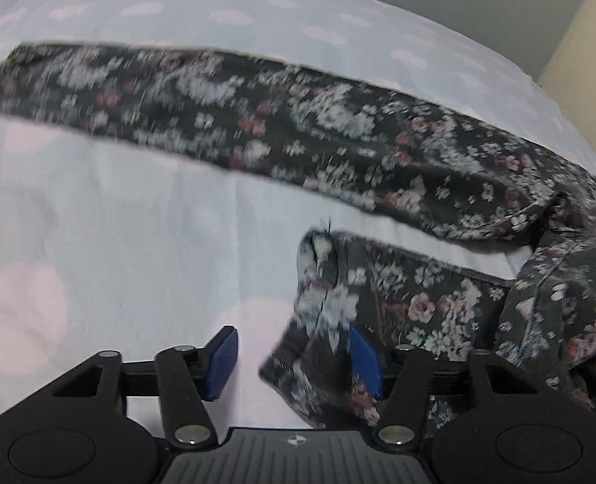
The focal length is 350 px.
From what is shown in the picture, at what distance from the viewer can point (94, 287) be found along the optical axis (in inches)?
7.17

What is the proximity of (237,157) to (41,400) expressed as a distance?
0.231 meters

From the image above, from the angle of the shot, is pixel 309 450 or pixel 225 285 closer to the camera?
pixel 309 450

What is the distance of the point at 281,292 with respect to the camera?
0.210 m

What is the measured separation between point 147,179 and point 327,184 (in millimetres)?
137

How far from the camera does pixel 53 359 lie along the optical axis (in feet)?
0.488

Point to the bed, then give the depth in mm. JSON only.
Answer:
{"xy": [85, 229], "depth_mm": 205}

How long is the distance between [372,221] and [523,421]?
0.706 feet

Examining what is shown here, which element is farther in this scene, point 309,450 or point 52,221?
point 52,221

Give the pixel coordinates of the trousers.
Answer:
(275, 127)

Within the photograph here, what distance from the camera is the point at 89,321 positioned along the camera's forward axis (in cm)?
16.9

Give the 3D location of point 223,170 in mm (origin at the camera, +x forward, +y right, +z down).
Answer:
(260, -57, -55)

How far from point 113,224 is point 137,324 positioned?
0.076 metres

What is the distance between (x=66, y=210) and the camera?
0.686 feet

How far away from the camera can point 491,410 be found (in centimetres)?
6.2

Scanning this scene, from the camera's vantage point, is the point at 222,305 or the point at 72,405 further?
the point at 222,305

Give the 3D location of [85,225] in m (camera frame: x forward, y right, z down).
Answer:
(0.206, -0.144, -0.012)

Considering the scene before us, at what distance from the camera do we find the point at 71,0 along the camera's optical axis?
39.0cm

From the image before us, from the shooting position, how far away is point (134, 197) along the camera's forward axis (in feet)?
0.750
